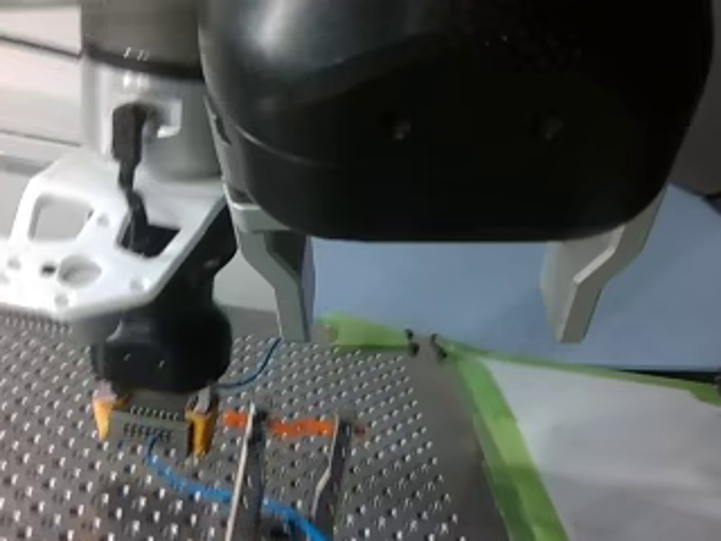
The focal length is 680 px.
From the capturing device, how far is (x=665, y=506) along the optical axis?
50.6 centimetres

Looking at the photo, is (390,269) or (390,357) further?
(390,269)

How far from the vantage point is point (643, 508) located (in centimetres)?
49.6

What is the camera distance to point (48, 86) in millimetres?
1019

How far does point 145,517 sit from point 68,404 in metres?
0.124

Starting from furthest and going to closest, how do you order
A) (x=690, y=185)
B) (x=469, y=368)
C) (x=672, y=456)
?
(x=690, y=185)
(x=469, y=368)
(x=672, y=456)

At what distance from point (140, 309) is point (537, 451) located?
1.103 feet

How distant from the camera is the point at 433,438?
518mm

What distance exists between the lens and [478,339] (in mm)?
757

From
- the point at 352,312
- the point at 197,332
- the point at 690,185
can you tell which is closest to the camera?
the point at 197,332

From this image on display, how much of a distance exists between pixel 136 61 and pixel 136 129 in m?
0.026

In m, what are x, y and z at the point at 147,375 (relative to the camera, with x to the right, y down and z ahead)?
(-0.110, 0.054, 0.357)

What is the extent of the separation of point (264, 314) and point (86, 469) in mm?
277

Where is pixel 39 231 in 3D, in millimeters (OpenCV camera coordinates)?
(-126, -15, 275)

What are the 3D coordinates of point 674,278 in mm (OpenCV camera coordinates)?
(414, 10, 893)

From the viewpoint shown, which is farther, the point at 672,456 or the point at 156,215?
the point at 672,456

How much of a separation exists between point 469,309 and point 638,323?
0.671 feet

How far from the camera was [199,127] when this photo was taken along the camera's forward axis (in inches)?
11.23

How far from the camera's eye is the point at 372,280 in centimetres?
86.1

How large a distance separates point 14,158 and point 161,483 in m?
0.793

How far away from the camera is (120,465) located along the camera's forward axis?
16.37 inches

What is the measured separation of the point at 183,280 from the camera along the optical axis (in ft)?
1.083

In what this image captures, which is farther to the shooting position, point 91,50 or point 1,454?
point 1,454
